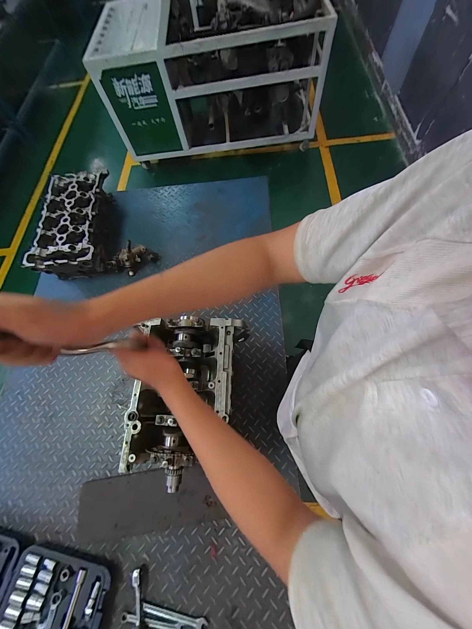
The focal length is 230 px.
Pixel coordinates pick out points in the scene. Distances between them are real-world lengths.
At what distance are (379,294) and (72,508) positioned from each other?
1011 mm

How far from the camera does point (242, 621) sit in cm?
57.0

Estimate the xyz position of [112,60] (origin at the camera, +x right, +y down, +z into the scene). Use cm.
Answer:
(-83.7, -171.6, 155.0)

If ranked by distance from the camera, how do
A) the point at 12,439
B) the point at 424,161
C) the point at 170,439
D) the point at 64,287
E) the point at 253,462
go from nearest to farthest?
the point at 424,161 < the point at 253,462 < the point at 170,439 < the point at 12,439 < the point at 64,287

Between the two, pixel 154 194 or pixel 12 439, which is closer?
pixel 12 439

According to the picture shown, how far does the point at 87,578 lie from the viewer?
60.0 cm

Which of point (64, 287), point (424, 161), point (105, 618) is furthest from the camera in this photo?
point (64, 287)

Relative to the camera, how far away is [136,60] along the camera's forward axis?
1.552 metres

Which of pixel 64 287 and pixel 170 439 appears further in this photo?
pixel 64 287

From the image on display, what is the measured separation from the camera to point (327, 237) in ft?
0.856

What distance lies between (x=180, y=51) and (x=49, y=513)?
8.434 feet

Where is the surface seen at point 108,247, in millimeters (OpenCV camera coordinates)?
(-566, -295, 1015)

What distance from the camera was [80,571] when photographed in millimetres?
604

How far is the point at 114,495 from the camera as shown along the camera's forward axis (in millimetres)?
668

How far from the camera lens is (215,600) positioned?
0.592 metres

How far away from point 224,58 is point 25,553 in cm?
291.9

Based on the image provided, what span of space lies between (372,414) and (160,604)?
831 millimetres

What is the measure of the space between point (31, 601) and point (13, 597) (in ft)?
0.164

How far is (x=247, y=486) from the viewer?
0.295m

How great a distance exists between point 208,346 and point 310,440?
450mm

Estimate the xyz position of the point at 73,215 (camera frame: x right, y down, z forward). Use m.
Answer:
(-0.700, -0.428, 0.989)

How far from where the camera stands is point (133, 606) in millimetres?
591
